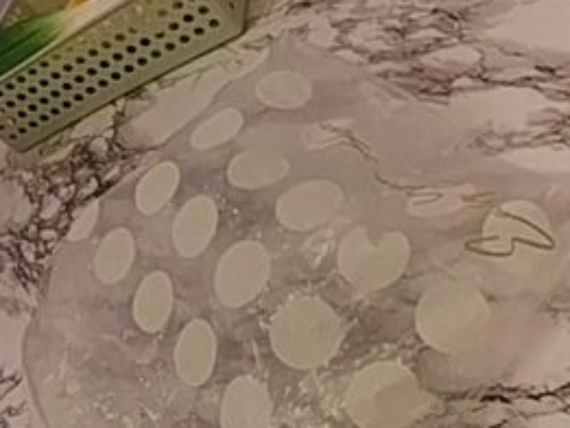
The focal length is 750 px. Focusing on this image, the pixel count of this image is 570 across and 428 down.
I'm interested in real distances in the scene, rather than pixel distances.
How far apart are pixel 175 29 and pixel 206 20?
2.7cm

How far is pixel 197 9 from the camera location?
0.59m

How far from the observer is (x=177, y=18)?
599mm

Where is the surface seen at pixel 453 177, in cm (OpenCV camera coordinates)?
(9.0, -2.0, 39.7)

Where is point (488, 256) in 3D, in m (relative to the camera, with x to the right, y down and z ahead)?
(0.098, 0.020, 0.354)

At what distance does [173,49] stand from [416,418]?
1.338 feet

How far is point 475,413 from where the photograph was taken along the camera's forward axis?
30.7 cm

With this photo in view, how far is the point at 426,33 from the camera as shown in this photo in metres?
0.49

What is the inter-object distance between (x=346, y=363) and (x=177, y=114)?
0.30 meters

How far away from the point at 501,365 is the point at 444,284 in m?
0.06

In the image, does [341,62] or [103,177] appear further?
[103,177]

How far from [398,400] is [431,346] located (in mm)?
30

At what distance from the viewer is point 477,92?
16.83 inches

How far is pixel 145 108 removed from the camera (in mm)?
629

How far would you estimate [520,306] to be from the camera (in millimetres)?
327

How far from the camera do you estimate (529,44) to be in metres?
0.43

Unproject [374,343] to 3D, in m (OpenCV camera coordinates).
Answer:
(0.043, 0.062, 0.354)

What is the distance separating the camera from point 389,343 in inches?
13.81

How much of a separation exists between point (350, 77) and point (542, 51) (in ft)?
0.44
